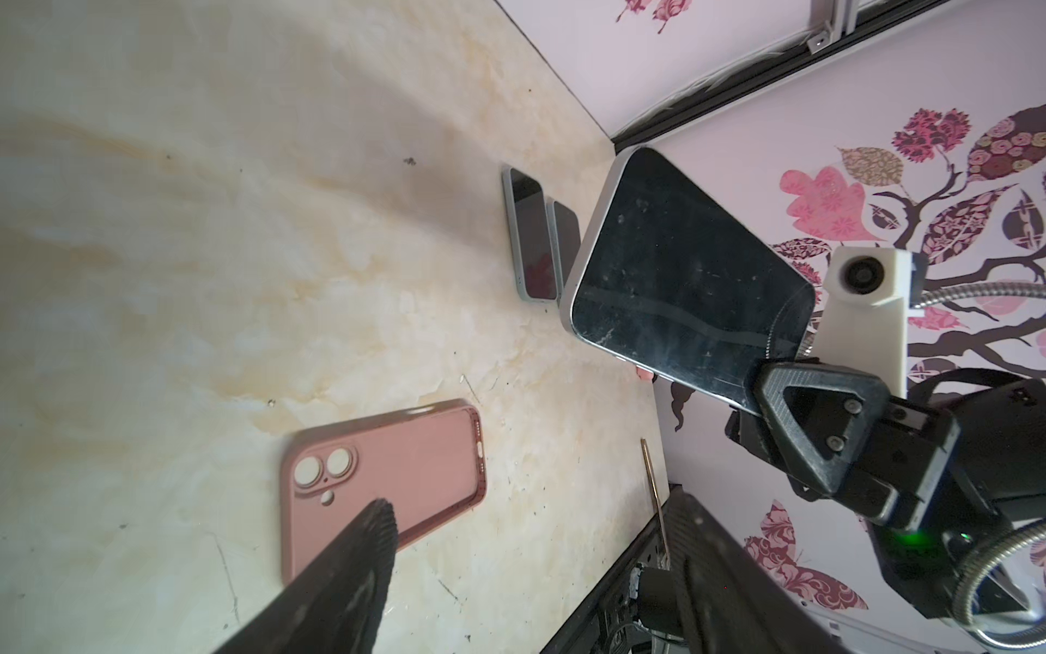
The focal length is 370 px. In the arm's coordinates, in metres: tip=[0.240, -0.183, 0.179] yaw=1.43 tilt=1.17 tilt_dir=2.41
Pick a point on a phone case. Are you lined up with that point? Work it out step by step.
Phone case: at (408, 457)
Spot straight below the gripper: (260, 503)
Error right in the image ≈ 0.087 m
Error up in the image ≈ 0.023 m
Image right, in the arm's axes = (cos(yaw), sin(yaw)) = (cos(1.43), sin(1.43)) = (0.140, 0.990)
Image up, in the arm's axes = (-sin(yaw), cos(yaw)) = (-0.990, 0.140)
Move = error right × image right + error up × image up = 0.087 × (0.140, 0.990) + 0.023 × (-0.990, 0.140) = (-0.011, 0.089) m
Target = tip + move = (0.240, -0.183) + (-0.011, 0.089) = (0.229, -0.094) m
Distance to move = √((-0.011)² + 0.089²) = 0.090 m
Lined up (within 0.02 m)? 0.090 ≥ 0.02, so no
